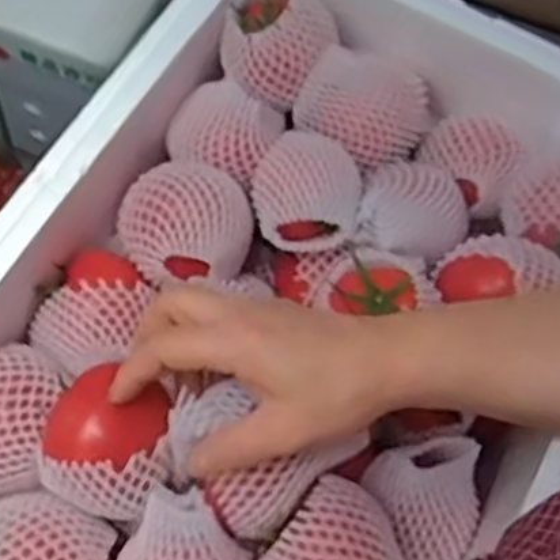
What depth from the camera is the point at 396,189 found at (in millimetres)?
571

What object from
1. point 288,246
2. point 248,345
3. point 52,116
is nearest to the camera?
point 248,345

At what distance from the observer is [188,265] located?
53.0 cm

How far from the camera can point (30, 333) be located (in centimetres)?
53.4

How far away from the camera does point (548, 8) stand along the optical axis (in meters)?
1.77

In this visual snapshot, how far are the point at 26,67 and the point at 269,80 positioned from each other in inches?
21.74

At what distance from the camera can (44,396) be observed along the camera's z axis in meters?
0.50

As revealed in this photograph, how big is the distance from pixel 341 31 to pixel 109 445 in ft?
1.06

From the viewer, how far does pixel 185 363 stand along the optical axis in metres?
0.43

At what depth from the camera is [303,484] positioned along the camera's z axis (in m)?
0.48

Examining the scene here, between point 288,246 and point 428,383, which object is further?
point 288,246

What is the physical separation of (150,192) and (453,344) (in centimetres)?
21.6

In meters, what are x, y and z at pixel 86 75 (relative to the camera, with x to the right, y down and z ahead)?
(-0.228, -0.241, 0.983)

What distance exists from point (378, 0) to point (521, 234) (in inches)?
7.14

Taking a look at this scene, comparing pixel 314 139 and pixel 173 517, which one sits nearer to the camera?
pixel 173 517

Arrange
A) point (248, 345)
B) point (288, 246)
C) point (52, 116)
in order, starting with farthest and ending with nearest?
point (52, 116)
point (288, 246)
point (248, 345)

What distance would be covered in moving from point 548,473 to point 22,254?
323 mm

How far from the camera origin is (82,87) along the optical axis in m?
1.01

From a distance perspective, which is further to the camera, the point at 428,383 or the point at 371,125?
the point at 371,125

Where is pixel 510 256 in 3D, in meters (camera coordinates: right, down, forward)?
(0.141, -0.016, 0.539)

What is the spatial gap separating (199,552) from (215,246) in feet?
0.59

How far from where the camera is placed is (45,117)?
3.663 ft

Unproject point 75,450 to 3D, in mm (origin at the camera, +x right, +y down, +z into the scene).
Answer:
(-111, 91, 464)
